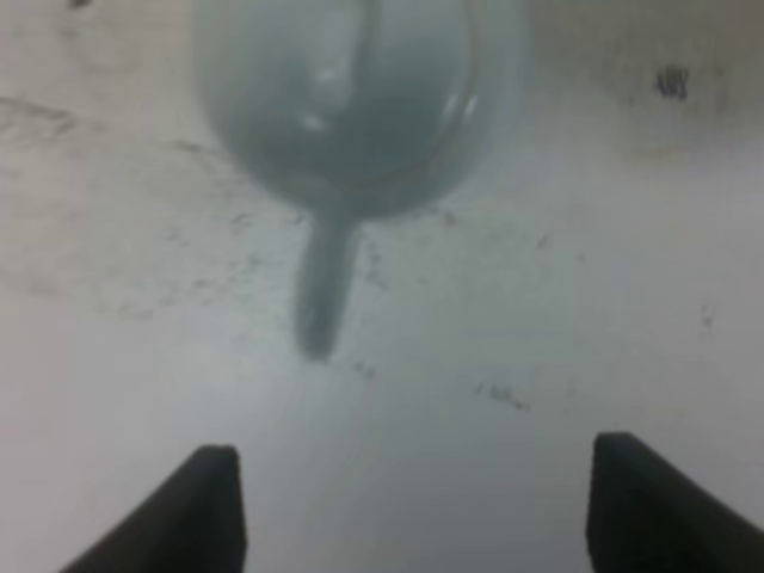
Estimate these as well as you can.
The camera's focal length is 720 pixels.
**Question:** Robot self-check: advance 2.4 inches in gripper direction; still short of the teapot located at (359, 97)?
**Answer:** yes

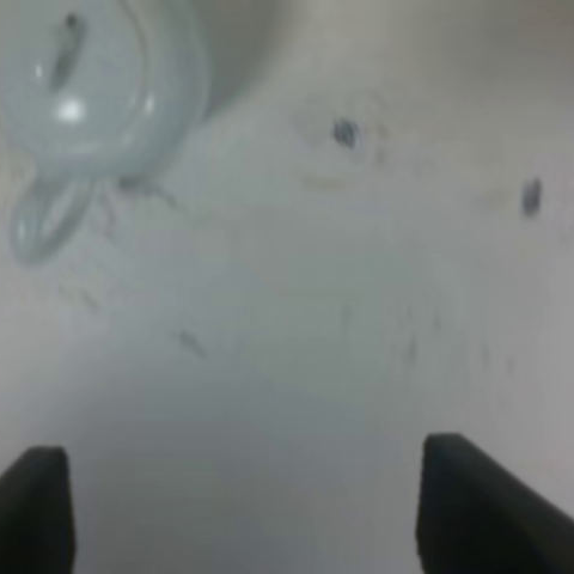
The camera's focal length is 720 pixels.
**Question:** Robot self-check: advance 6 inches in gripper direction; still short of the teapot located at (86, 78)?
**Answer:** no

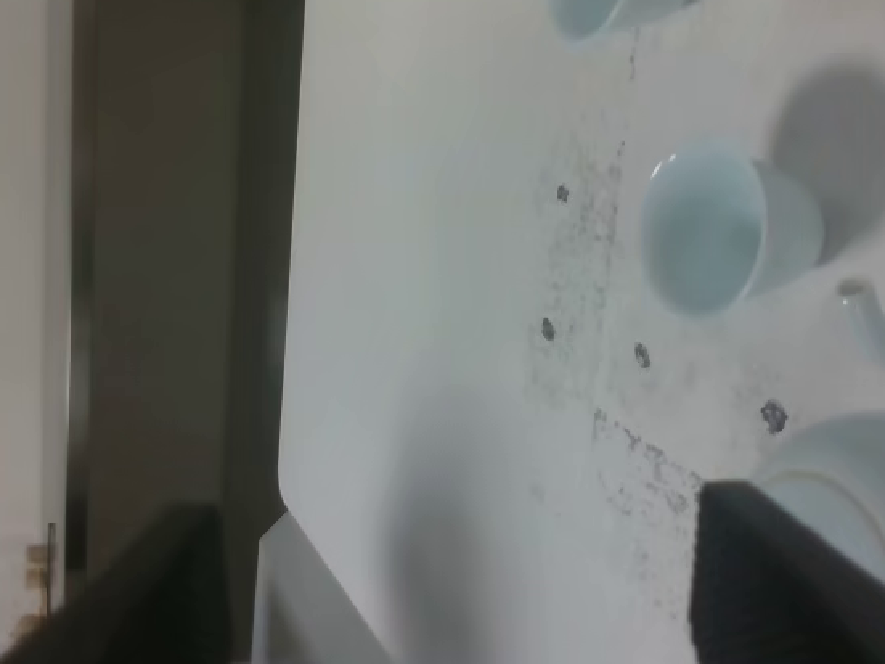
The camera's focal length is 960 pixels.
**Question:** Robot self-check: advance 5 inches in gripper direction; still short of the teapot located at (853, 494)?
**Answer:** no

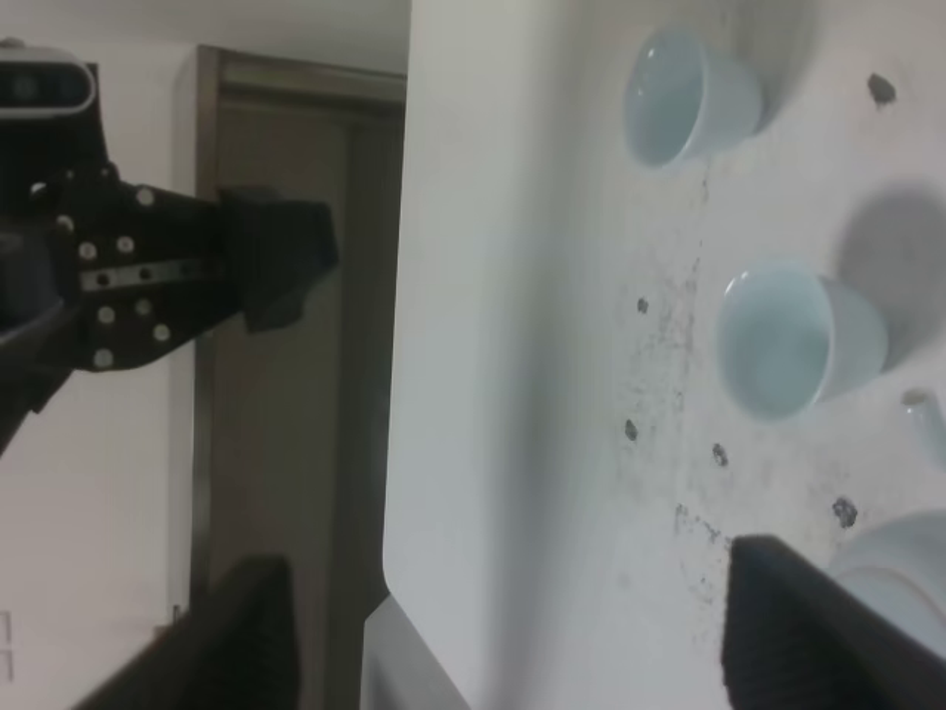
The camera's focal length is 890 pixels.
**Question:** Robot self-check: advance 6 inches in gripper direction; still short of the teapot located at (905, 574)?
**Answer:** no

